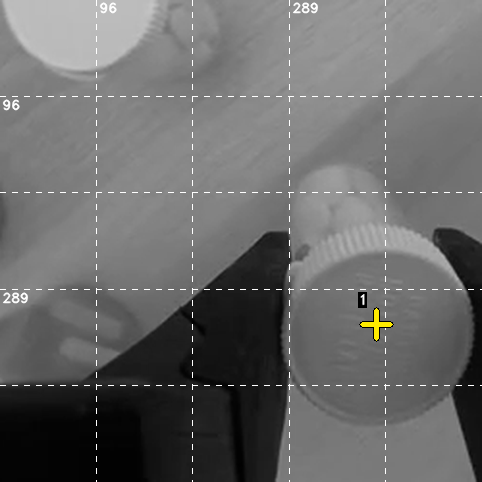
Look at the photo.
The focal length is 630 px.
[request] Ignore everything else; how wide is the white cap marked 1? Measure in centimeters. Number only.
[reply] 2.5
